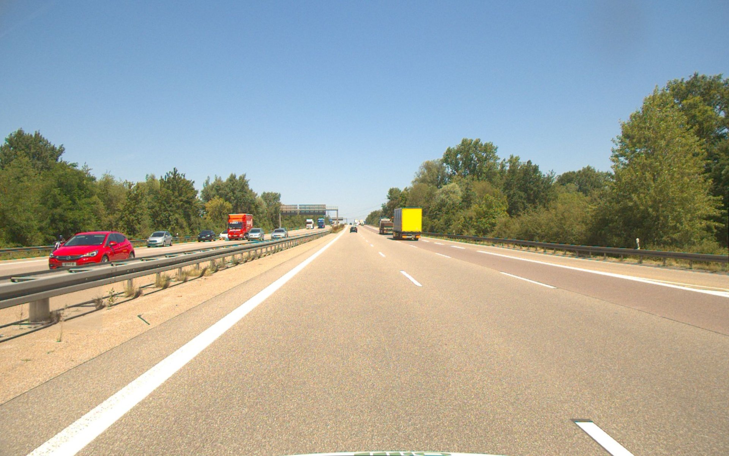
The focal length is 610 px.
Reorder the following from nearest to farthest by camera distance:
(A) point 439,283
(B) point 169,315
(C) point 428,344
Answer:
(C) point 428,344, (B) point 169,315, (A) point 439,283

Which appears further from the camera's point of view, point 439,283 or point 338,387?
point 439,283

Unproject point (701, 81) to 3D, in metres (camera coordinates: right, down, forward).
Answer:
(43.23, -17.75, 79.95)

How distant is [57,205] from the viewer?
200 feet

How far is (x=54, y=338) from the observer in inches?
337

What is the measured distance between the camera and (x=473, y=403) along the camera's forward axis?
5462 mm

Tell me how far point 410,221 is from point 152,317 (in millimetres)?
68196

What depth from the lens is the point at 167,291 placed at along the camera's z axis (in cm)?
1479

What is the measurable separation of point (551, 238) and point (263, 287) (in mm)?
39049

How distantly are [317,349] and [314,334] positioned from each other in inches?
44.6

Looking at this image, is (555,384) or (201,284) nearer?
(555,384)

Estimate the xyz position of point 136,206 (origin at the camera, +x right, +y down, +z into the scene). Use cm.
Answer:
(-2992, -220, 7837)

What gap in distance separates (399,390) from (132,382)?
2.67 meters

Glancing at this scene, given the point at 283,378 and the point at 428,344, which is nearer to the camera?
the point at 283,378

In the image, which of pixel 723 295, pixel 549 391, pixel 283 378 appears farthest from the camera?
pixel 723 295

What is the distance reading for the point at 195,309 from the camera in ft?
37.6

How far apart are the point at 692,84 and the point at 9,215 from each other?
79255 millimetres

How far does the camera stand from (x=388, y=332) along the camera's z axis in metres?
9.08

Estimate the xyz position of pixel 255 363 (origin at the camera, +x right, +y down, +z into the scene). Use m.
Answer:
(-1.32, 1.52, 7.03)

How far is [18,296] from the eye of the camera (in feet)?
27.4

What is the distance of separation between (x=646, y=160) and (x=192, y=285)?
101ft

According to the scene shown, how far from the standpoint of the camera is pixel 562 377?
6.54 m

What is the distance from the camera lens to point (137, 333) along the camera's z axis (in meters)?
8.90
